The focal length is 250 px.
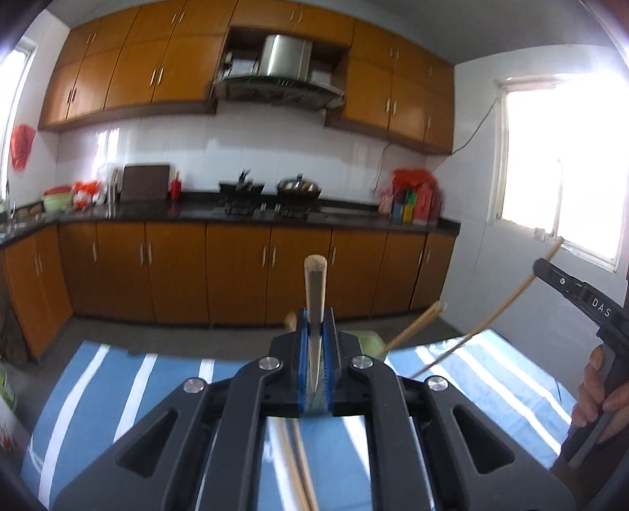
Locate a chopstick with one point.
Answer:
[314,290]

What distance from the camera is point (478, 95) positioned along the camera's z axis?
1439 millimetres

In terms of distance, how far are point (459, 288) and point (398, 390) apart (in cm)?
218.2

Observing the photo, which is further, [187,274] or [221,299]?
[221,299]

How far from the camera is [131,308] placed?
1.282 metres

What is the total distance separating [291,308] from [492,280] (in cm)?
155.2

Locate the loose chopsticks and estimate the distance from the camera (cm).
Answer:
[304,465], 26.5 cm

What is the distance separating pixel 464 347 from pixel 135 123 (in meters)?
2.474

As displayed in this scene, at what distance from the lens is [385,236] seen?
1.665 m

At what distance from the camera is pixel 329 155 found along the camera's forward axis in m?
1.953

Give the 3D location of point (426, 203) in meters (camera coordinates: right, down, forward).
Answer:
(0.952, -0.442, 1.904)

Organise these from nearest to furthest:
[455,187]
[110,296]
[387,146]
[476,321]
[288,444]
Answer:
[288,444] < [110,296] < [476,321] < [455,187] < [387,146]

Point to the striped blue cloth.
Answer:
(116, 394)

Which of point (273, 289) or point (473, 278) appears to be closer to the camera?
point (273, 289)

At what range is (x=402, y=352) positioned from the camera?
57.5 cm

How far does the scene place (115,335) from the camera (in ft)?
3.838

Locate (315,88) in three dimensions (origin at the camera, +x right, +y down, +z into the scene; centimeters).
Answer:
(0.3, -109.4, 132.9)

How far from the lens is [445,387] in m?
0.061

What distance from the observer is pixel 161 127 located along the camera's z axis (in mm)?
1469

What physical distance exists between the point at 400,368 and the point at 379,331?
1307 mm
